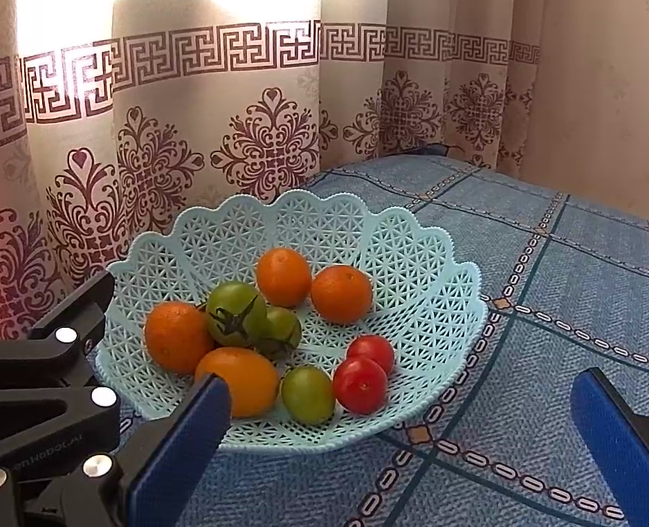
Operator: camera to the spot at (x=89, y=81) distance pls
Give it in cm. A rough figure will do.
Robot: Somewhere near 23 cm.
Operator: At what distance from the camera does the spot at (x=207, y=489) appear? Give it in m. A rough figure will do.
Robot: Roughly 0.18 m from the viewpoint.
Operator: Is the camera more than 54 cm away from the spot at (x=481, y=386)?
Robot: no
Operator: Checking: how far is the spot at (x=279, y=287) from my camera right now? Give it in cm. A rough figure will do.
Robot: I'd estimate 27 cm.
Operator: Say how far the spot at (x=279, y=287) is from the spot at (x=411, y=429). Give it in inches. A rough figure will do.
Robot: It comes to 5 in.
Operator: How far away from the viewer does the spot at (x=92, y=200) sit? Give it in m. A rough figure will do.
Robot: 0.27 m, roughly.
